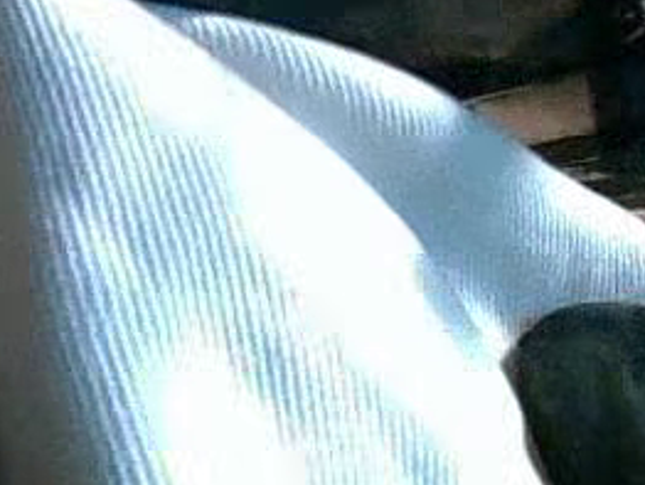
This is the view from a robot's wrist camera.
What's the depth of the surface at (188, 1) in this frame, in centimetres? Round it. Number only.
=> 9
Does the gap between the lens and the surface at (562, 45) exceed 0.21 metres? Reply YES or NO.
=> NO.
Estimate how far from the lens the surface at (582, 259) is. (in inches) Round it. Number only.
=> 4
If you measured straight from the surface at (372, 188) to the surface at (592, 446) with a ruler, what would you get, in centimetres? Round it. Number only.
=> 3
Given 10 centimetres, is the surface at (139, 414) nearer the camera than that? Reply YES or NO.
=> YES.
